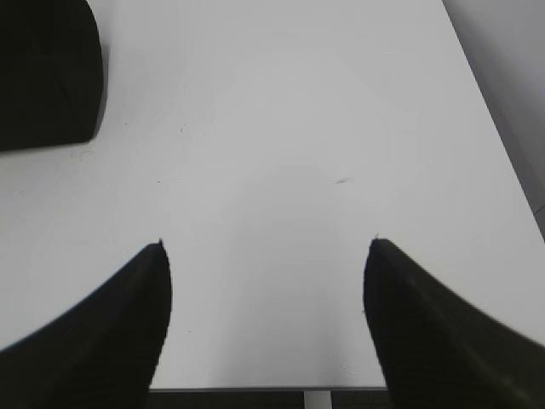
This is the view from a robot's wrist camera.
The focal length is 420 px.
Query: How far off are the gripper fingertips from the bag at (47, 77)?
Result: 31 cm
